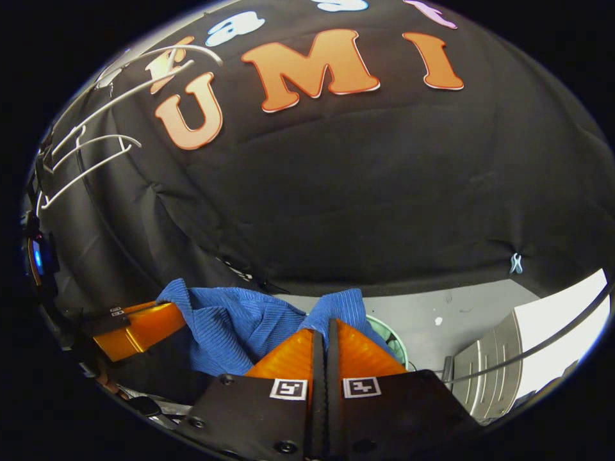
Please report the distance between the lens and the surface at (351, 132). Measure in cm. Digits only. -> 55.0
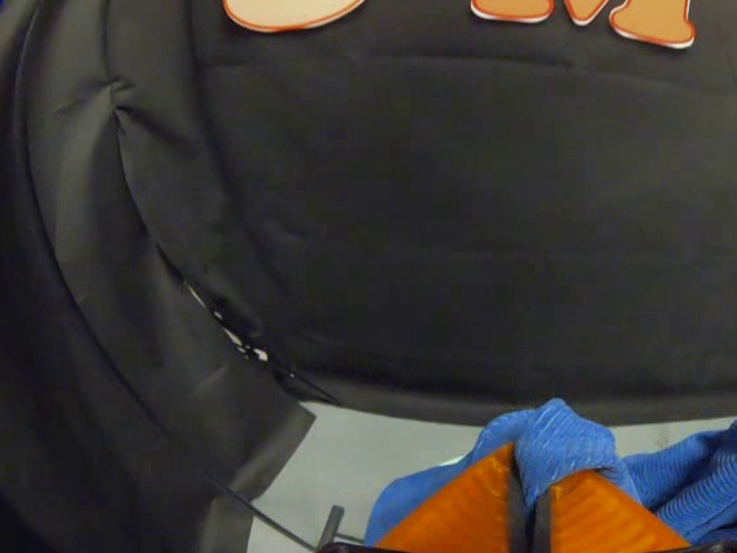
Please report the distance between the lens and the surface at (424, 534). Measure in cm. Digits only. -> 8.8
